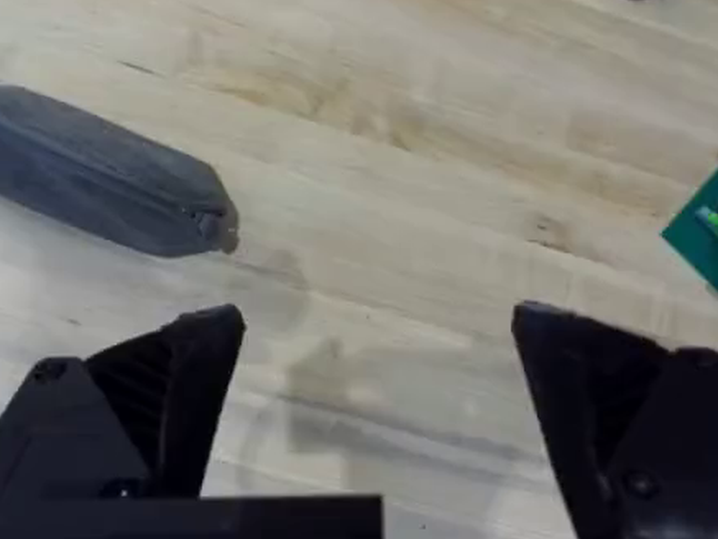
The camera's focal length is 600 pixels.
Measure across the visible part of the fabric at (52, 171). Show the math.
Real size ≈ 7.9 cm
Endpoints: (37, 211), (78, 109)
Apparent size = √((78 - 37)² + (211 - 109)²) = 110 px
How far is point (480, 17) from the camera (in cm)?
53.1
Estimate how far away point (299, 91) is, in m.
0.503
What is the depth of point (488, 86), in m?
0.523
